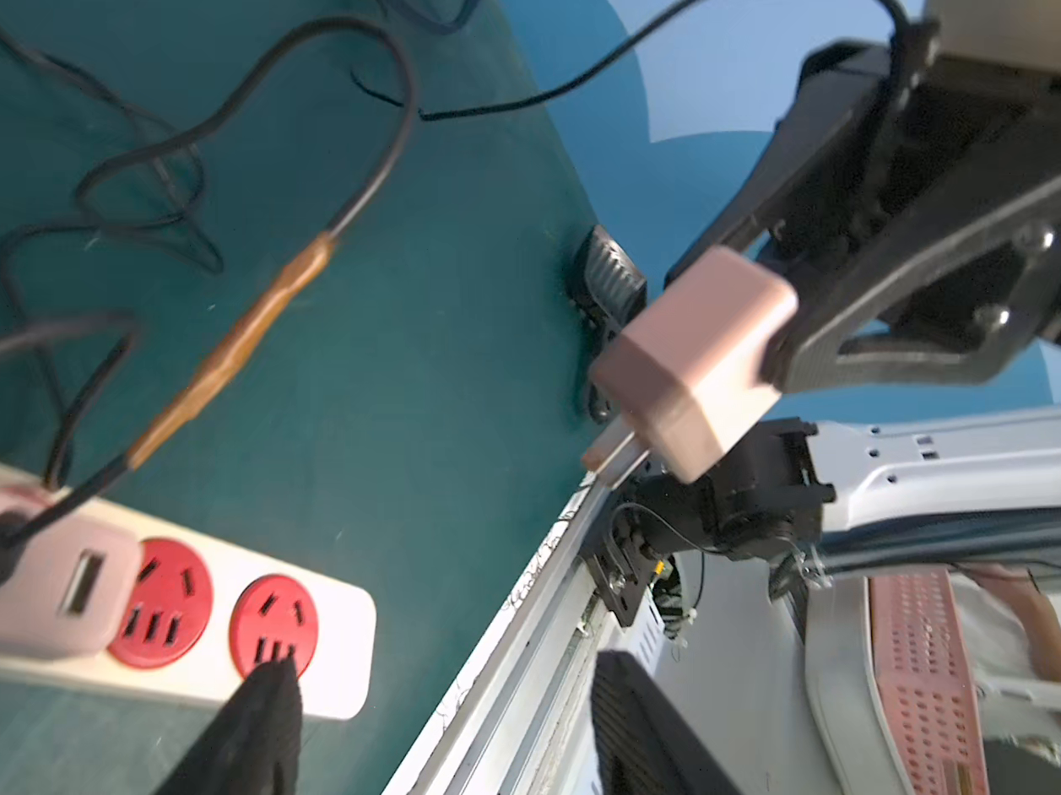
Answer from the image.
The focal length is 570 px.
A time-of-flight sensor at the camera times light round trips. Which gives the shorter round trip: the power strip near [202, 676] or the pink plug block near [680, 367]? The pink plug block.
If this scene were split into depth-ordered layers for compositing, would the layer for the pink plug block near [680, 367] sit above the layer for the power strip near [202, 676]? Yes.
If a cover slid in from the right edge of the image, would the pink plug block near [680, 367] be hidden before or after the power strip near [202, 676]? Before.
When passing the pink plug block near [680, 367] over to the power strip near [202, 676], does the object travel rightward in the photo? No.
